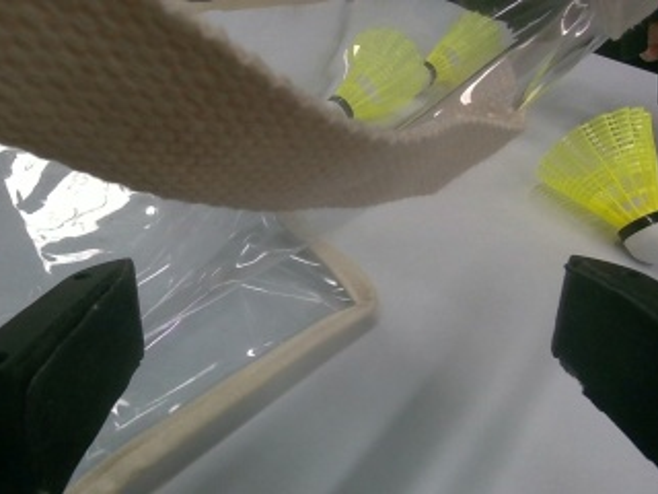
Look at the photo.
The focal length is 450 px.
Depth-wise, of the cream webbing strap at [175, 114] and point [175, 344], the nearer is the cream webbing strap at [175, 114].
Straight-line distance, point [492, 248] to the cream webbing strap at [175, 114]: 22.2 cm.
Weighing point [545, 367] against point [385, 425] for camera distance, the nearer is point [385, 425].
Measured from the camera, point [218, 455] is 14.0 cm away.
A straight line from point [175, 344] to point [545, 367] would be 15.1 cm long.
The camera sees point [439, 210] at a depth of 25.7 cm.
The depth at point [330, 346] is 17.6 cm.
